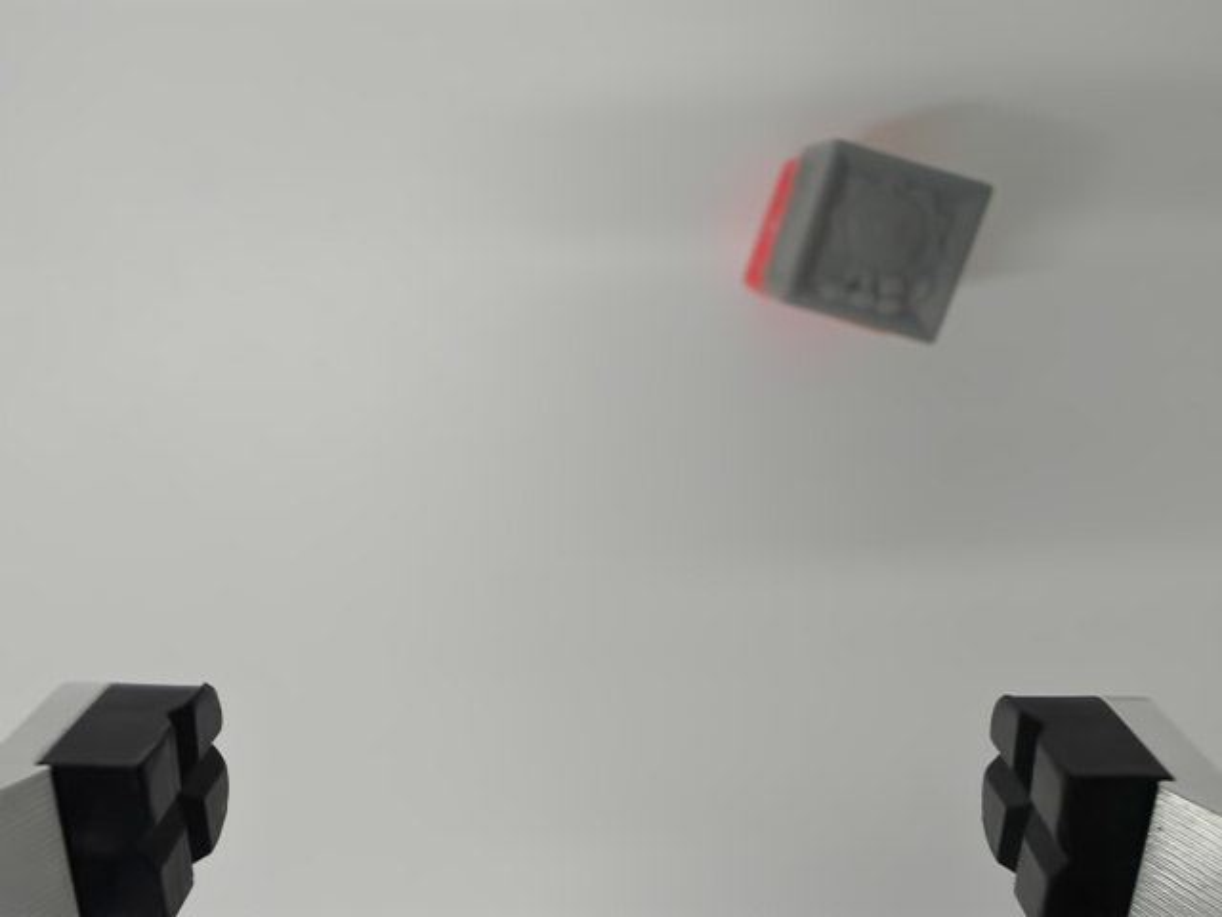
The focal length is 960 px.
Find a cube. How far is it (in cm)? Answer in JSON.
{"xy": [867, 234], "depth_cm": 32.1}
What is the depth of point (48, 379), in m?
0.438
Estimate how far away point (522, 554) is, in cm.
46.1
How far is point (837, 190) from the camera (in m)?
0.317
